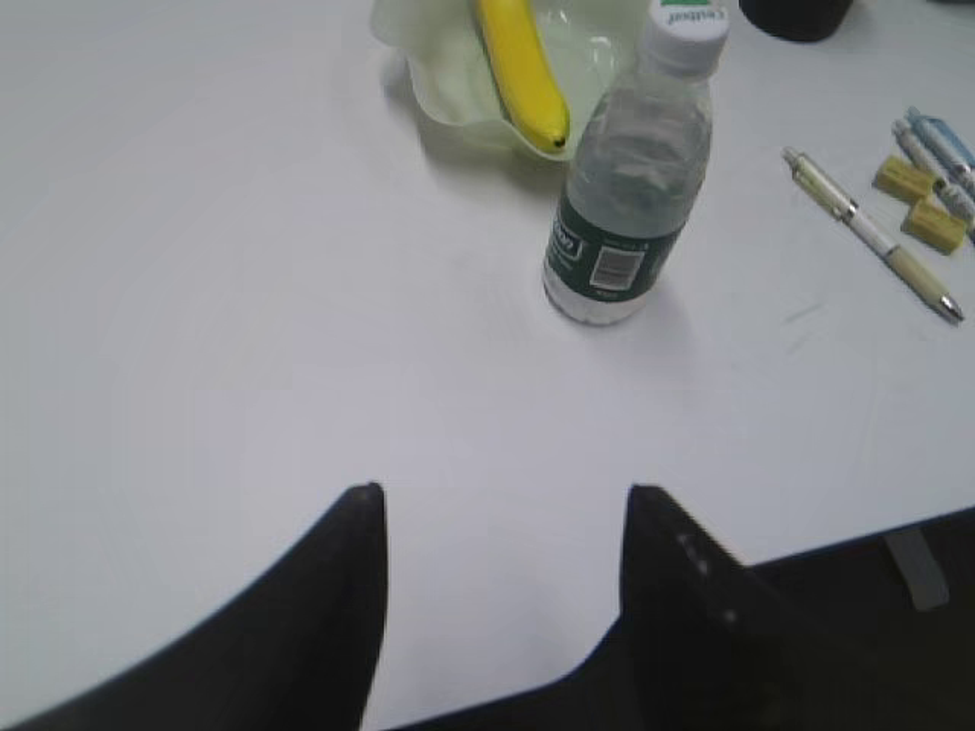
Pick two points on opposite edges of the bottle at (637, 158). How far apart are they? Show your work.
Real size ≈ 5.4 cm
Opposite edges: (583, 138), (701, 182)
Size in pixels = √((701 - 583)² + (182 - 138)²) = 126 px
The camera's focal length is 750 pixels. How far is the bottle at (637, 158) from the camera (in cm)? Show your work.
Depth = focal length × real size / size in pixels = 750 × 5.4 / 126 = 32.1 cm
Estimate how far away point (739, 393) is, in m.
0.389
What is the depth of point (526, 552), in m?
0.336
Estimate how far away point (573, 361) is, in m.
0.390
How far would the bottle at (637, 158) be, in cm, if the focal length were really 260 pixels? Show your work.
Depth = focal length × real size / size in pixels = 260 × 5.4 / 126 = 11.1 cm
